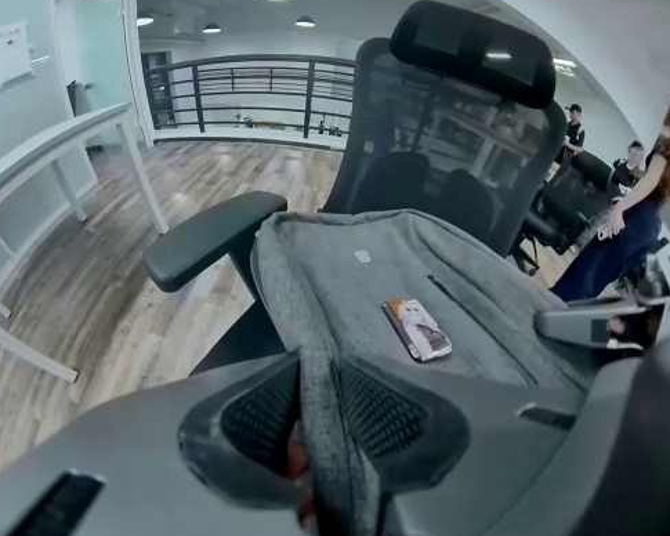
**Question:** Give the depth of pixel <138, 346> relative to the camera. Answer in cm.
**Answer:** 60.7 cm

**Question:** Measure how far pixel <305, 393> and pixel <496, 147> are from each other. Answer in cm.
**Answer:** 53.5 cm

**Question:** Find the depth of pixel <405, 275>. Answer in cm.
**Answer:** 23.9 cm

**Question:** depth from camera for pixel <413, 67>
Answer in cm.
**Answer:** 31.8 cm

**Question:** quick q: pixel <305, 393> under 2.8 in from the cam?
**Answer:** No

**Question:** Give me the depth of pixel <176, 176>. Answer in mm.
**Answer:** 1402 mm

